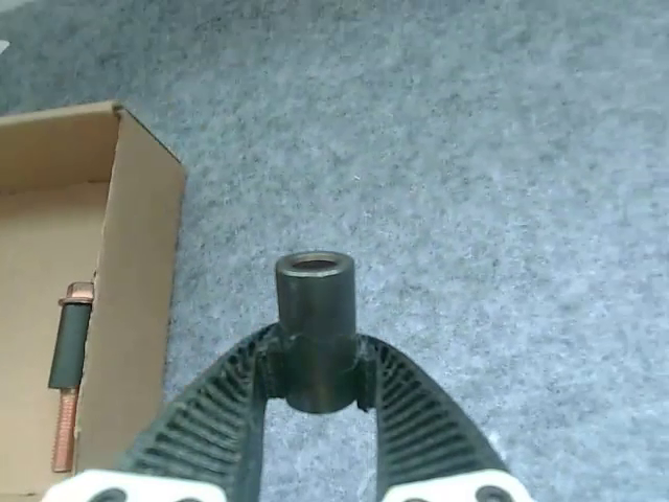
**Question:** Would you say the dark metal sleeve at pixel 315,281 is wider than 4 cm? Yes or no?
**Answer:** No.

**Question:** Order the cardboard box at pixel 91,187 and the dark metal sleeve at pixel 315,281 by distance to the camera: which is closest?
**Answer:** The dark metal sleeve is closer to the camera.

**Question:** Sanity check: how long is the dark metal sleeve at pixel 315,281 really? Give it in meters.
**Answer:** It comes to about 0.036 m.

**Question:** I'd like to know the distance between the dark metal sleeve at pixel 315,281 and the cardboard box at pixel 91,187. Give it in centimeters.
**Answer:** 18.8 cm

